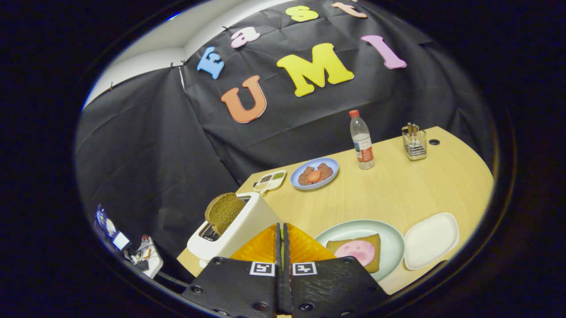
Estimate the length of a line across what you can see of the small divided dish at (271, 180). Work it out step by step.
Actual span ≈ 16.9 cm
Edges: (253, 187), (285, 176)
Apparent span = √((285 − 253)² + (187 − 176)²) = 34 px
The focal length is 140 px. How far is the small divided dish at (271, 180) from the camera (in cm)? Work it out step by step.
Distance = focal length × actual span / apparent span = 140 × 16.9 / 34 = 69.6 cm
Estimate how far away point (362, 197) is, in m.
0.362
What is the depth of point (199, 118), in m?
0.924
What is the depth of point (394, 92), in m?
0.533
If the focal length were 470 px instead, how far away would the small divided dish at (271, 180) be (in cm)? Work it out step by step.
Distance = focal length × actual span / apparent span = 470 × 16.9 / 34 = 233.6 cm
